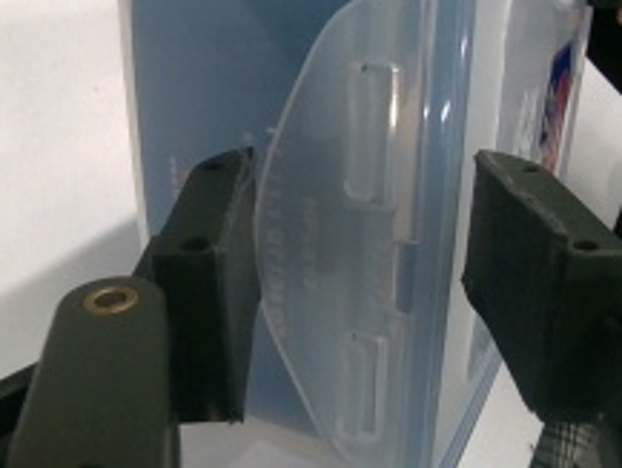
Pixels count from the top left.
**Question:** Is the camera closer to point (x=107, y=18) than to point (x=371, y=213)?
[1] Yes
[2] No
**Answer:** 2

**Question:** Point (x=371, y=213) to point (x=107, y=18), how far?
[1] 16 centimetres
[2] 8 centimetres
**Answer:** 1

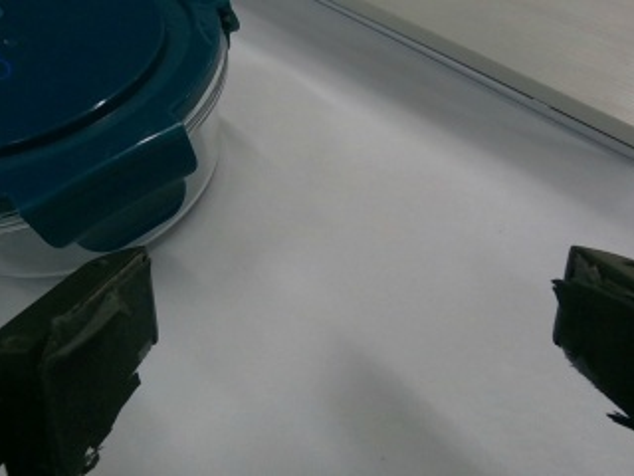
**Question:** Is the camera closer to point (x=438, y=98) than to point (x=8, y=215)?
[1] No
[2] Yes
**Answer:** 1

**Question:** Point (x=438, y=98) to point (x=292, y=272), how far?
[1] 25 centimetres
[2] 13 centimetres
**Answer:** 2

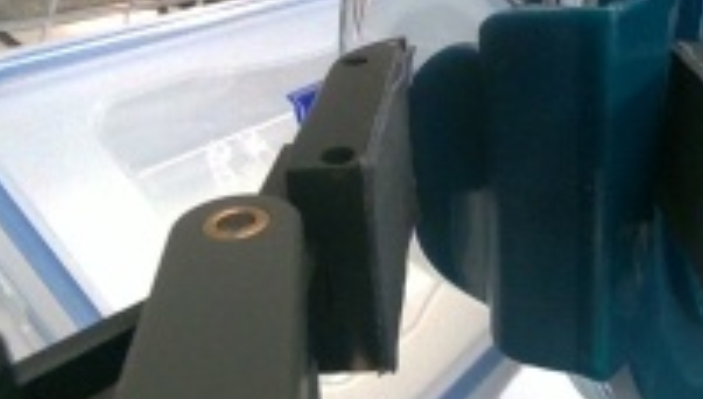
**Question:** Is the camera closer to point (x=103, y=299) than to point (x=131, y=386)?
[1] Yes
[2] No
**Answer:** 2

**Question:** Point (x=459, y=68) to point (x=131, y=386), how far?
[1] 3 centimetres
[2] 14 centimetres
[3] 1 centimetre
[4] 7 centimetres
**Answer:** 4

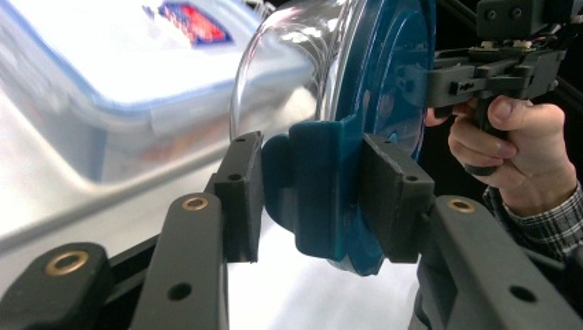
**Question:** Is the camera closer to point (x=450, y=142) than to point (x=523, y=47)?
[1] Yes
[2] No
**Answer:** 2

**Question:** Point (x=451, y=58) to point (x=418, y=39), how far?
[1] 10 centimetres
[2] 15 centimetres
**Answer:** 1

